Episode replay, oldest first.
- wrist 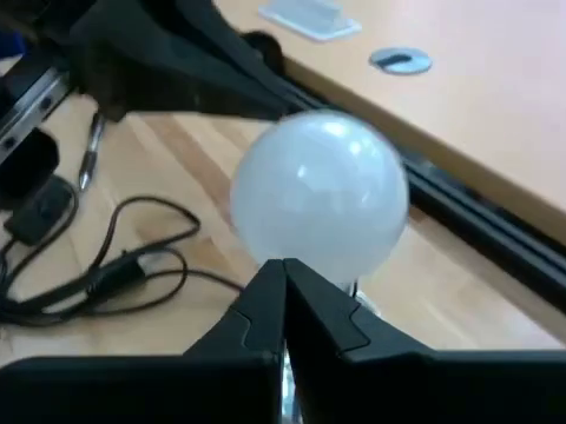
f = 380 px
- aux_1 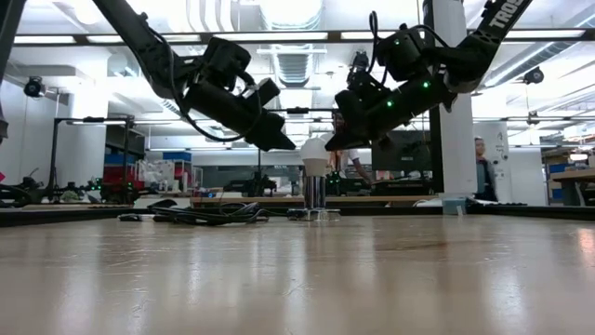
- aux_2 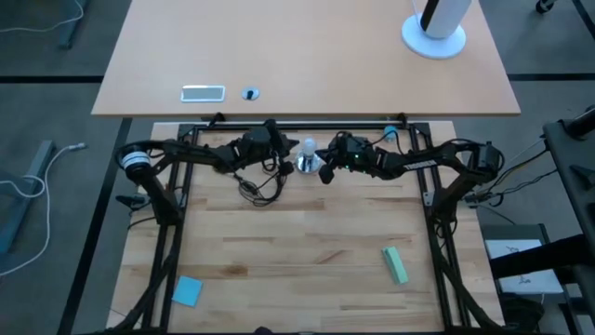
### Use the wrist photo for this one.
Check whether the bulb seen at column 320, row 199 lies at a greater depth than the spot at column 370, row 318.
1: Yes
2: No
1

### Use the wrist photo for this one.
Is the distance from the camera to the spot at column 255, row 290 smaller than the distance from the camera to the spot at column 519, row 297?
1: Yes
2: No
1

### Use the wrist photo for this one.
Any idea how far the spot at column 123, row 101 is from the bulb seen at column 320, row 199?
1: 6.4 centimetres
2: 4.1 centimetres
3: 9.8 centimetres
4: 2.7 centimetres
3

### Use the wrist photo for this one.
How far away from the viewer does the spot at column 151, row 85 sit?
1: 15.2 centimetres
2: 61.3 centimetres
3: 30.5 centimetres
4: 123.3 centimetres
1

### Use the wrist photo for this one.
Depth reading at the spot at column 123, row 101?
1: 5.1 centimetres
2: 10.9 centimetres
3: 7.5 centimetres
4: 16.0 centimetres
4

